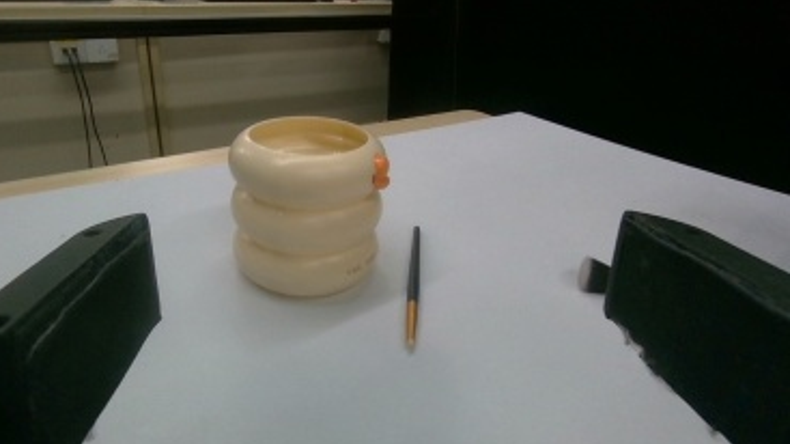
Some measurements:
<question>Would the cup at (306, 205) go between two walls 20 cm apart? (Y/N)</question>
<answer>Y</answer>
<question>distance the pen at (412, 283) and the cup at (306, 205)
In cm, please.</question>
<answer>about 10.1 cm</answer>
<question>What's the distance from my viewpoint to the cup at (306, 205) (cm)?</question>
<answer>about 27.5 cm</answer>
